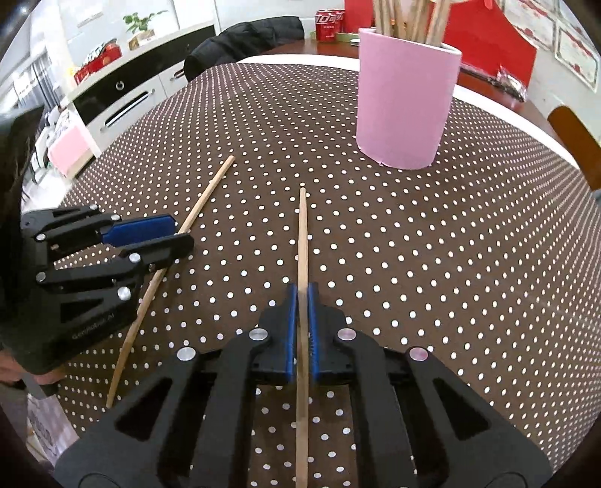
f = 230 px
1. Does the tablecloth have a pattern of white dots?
Yes, it is covered in white dots.
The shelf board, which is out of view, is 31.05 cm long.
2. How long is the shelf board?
31.05 cm
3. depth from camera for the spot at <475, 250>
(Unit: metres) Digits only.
0.130
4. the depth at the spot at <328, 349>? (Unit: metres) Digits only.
0.074
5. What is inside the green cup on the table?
The cup is pink; it holds wooden sticks.
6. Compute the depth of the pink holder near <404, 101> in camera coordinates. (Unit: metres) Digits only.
0.133
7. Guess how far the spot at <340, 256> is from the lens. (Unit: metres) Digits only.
0.138
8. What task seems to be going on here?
Grippers seem to be picking up wooden sticks from the table, perhaps to put them in the cup.
